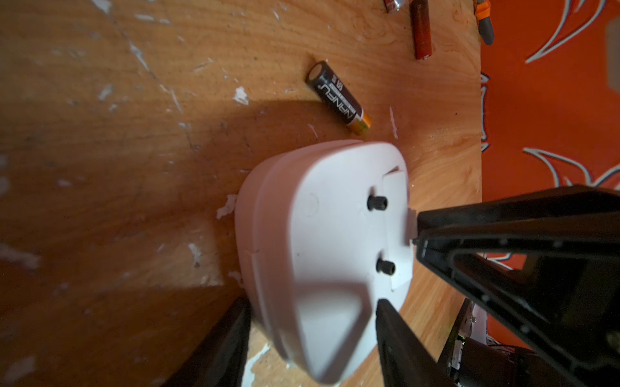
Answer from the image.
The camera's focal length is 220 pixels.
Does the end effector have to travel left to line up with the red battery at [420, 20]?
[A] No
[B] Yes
[A] No
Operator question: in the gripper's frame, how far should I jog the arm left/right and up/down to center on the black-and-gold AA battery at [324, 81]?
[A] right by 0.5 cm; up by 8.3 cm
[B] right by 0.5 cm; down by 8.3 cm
[A] right by 0.5 cm; up by 8.3 cm
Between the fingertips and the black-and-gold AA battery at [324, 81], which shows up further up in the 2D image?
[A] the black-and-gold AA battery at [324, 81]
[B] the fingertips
[A] the black-and-gold AA battery at [324, 81]
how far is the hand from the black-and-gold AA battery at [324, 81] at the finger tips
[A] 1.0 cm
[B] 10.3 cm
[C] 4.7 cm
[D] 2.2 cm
[B] 10.3 cm
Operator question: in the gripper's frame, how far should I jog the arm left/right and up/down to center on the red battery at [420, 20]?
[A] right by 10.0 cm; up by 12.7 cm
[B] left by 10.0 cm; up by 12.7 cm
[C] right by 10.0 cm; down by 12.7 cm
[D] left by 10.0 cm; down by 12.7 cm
[A] right by 10.0 cm; up by 12.7 cm
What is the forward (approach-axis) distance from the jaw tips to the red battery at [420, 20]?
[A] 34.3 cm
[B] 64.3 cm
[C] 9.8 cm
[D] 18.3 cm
[D] 18.3 cm
